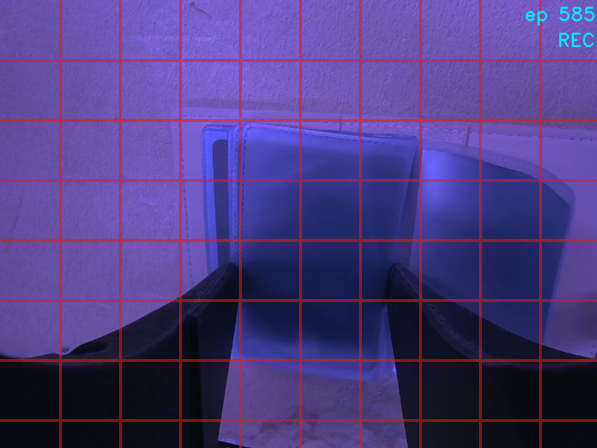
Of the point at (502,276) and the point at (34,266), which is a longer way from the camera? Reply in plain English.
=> Between the point at (502,276) and the point at (34,266), the object deeper in the scene is the point at (34,266).
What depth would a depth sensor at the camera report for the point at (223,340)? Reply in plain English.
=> The estimated depth of the point at (223,340) from the camera is 4.6 inches.
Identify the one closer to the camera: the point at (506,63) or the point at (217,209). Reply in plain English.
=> Looking at the point at (506,63) and the point at (217,209), the camera sits closer to the point at (506,63).
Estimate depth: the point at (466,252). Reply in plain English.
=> Looking through the camera, the point at (466,252) is about 5.6 inches away.
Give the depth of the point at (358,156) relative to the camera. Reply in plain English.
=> The point at (358,156) has a depth from the camera of 5.1 inches.
